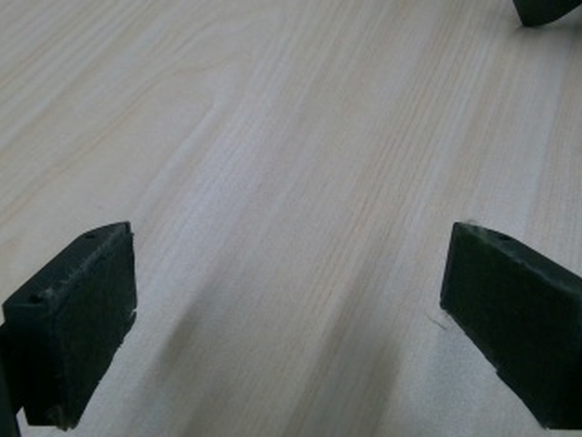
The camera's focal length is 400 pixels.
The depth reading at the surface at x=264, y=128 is 0.154 meters.
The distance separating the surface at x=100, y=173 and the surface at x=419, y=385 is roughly 0.127 meters.
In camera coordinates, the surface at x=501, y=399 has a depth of 0.117 meters.
